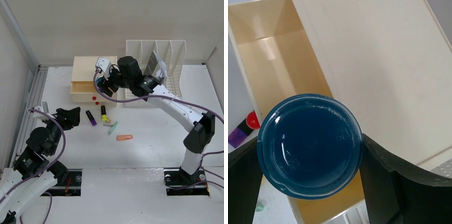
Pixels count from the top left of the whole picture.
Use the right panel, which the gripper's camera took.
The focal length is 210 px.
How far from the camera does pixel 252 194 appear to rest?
0.372 feet

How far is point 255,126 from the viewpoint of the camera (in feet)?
1.227

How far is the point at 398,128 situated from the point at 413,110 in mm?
29

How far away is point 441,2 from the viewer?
0.455 metres

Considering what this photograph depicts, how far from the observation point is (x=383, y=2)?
0.249 m

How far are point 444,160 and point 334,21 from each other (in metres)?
0.182

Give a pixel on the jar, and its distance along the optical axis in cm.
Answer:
(309,145), 12.9 cm

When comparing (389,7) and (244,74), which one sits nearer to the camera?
(244,74)

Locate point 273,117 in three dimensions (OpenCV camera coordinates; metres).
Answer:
(-0.040, 0.003, 0.122)

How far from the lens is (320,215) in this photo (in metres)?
0.176

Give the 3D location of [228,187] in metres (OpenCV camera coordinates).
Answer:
(-0.047, 0.032, 0.082)

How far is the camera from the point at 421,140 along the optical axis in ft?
0.715

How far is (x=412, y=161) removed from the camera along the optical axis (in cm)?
20.8

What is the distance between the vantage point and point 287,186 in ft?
0.394

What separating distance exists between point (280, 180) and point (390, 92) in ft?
0.480

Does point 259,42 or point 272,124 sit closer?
point 272,124
